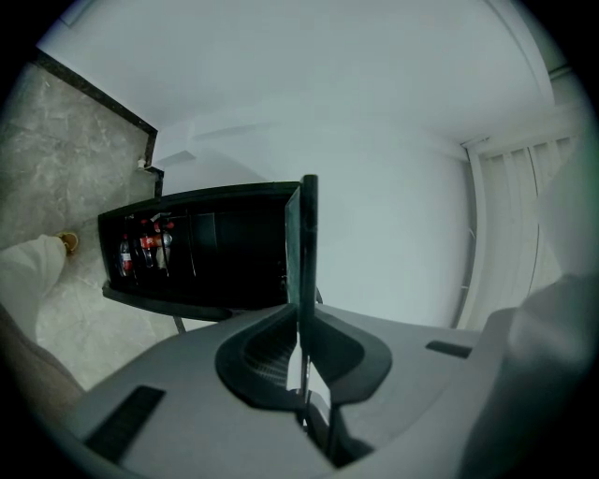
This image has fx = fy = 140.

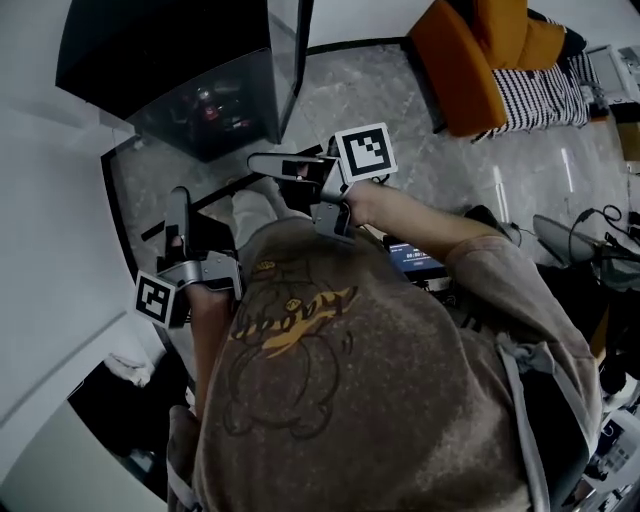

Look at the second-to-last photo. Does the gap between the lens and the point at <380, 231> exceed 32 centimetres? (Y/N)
Y
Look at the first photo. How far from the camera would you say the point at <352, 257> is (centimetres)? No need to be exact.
Around 76 centimetres.
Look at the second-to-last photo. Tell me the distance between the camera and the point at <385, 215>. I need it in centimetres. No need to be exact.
About 76 centimetres.
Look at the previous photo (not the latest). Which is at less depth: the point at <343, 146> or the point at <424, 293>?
The point at <343, 146> is the nearer one.
